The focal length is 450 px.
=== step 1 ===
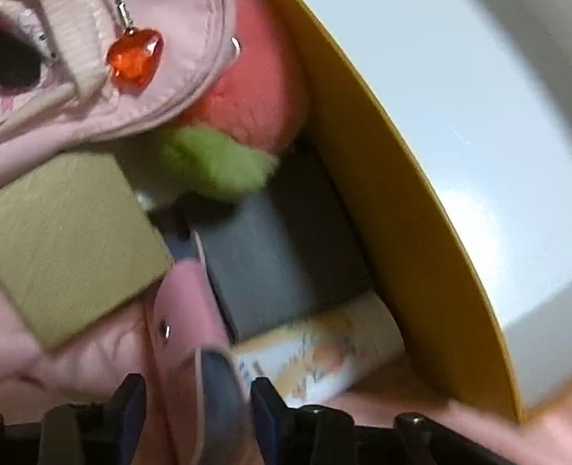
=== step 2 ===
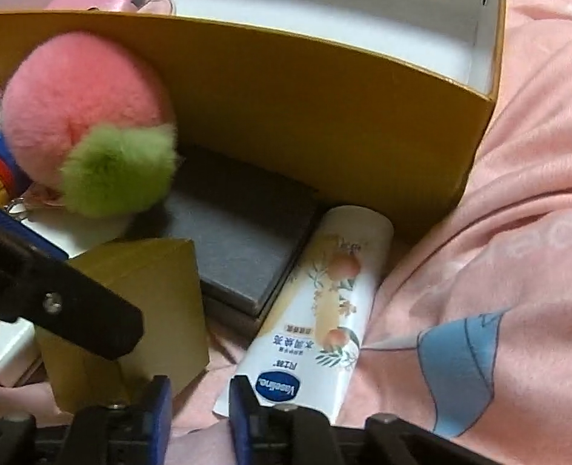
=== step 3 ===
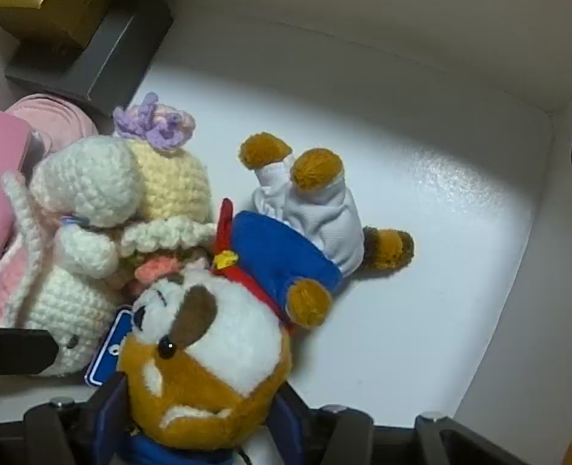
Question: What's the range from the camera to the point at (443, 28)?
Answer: 17.3cm

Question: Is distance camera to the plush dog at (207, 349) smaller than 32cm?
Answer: yes

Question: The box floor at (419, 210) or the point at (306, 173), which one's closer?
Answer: the point at (306, 173)

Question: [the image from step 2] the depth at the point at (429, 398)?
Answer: 14.4cm

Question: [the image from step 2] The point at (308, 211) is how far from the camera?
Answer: 22.4cm

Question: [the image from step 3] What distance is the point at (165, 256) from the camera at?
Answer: 16.3cm

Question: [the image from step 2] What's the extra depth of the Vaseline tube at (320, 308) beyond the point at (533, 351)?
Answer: 8.8cm

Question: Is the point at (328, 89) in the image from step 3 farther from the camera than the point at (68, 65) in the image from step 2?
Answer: yes

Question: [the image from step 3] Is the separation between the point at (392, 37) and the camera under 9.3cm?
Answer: no

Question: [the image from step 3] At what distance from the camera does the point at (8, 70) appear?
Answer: 21.8cm

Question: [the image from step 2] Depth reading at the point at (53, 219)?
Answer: 19.7cm

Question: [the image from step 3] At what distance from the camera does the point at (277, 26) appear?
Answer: 22.6cm

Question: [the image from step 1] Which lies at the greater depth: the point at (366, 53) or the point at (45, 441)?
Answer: the point at (366, 53)

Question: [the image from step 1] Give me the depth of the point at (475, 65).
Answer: 24.8cm

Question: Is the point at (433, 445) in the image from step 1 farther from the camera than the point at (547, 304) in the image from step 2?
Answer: no

